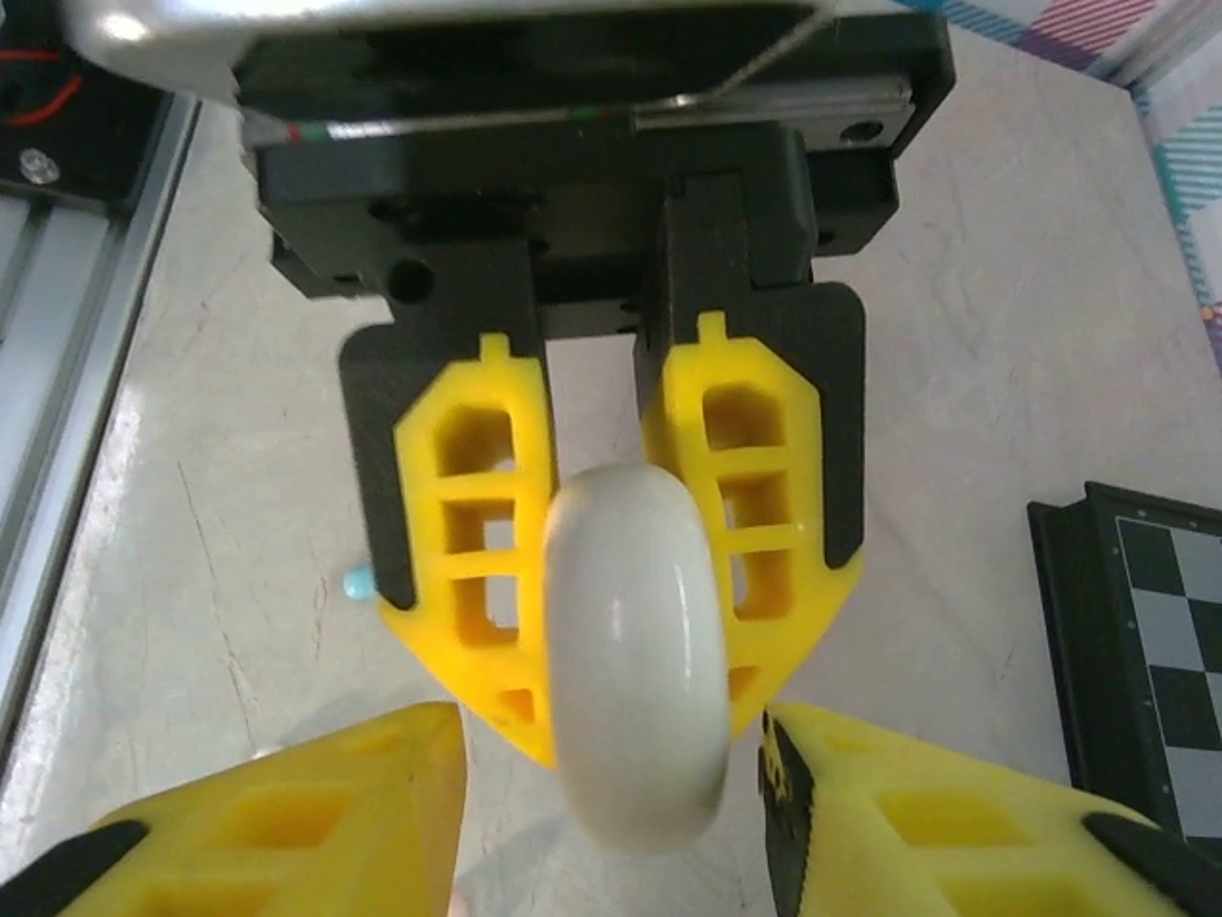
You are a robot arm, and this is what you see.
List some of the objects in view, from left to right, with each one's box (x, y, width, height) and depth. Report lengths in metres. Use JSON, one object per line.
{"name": "small blue object", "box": [342, 564, 34, 38], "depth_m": 0.302}
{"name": "black checkered board", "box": [1115, 510, 107, 338], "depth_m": 0.414}

